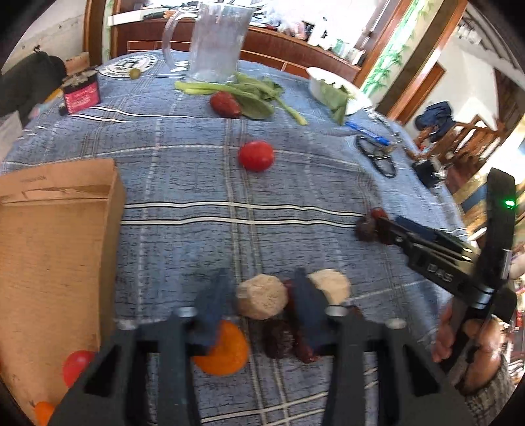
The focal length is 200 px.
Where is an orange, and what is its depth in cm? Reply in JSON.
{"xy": [226, 357], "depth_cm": 8.3}
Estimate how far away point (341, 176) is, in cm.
21.5
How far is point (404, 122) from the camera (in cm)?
327.4
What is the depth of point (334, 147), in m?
0.214
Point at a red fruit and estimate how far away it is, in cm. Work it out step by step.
Pixel: (256, 156)
Endpoints: (238, 156), (274, 156)
Apparent size = 274 - 238 = 36 px
Actual size ≈ 3.2 cm
Depth = focal length × actual size / apparent size = 200 × 3.2 / 36 = 17.8 cm
